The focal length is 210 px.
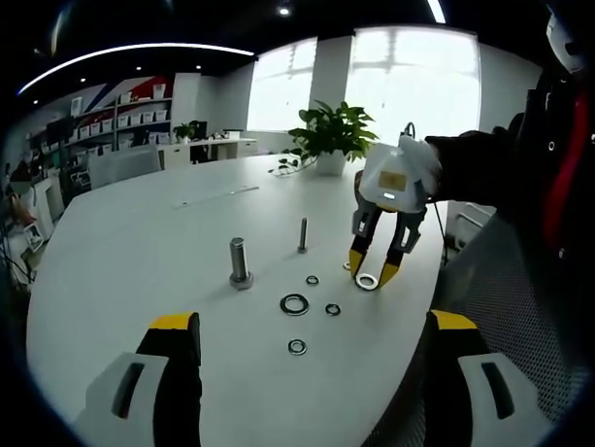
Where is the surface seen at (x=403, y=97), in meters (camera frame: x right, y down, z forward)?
(1.162, -1.415, 1.757)

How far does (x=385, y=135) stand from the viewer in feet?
6.732

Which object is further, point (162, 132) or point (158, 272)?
point (162, 132)

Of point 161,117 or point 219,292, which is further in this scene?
point 161,117

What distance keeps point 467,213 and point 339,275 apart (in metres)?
1.600

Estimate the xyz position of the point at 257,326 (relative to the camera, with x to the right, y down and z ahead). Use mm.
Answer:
(-45, 113, 204)

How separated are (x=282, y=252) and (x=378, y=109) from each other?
2.362 m

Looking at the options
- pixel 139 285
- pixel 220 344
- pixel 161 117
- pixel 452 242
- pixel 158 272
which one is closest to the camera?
pixel 220 344

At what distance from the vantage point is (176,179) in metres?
0.721

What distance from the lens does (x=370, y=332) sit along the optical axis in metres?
0.202

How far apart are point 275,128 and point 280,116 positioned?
0.241m

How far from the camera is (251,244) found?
0.355 meters

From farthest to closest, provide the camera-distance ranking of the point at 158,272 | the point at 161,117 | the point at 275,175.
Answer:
the point at 161,117 > the point at 275,175 > the point at 158,272

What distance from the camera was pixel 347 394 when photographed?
0.135 m

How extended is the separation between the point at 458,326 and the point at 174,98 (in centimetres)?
525.8

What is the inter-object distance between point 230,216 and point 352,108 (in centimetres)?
64.3

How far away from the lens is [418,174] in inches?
6.18

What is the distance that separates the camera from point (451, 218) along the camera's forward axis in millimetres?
1116

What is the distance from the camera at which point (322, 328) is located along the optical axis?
0.207 m

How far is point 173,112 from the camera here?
11.547 ft

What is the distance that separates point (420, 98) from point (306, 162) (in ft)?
5.986

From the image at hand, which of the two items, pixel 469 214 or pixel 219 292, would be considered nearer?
pixel 219 292

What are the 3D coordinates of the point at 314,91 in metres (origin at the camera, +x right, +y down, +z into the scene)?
(0.222, -1.816, 2.411)
